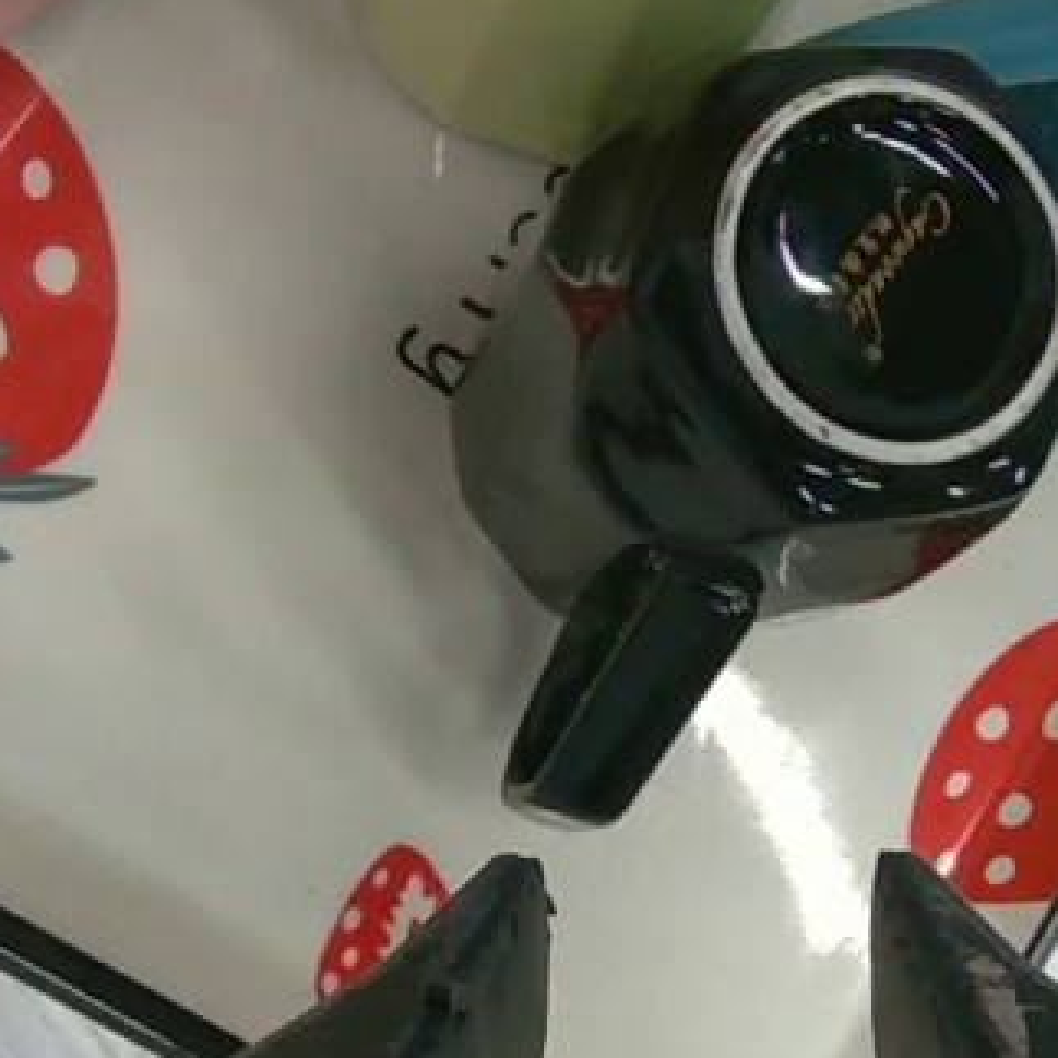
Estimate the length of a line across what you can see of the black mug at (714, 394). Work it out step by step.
Real size: about 7.0 cm
Opposite edges: (559, 194), (872, 598)
Size in the image = sqrt((872 - 559)^2 + (598 - 194)^2) = 511 px
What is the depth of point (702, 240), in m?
0.162
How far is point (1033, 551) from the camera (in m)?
0.299
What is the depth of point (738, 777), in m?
0.282
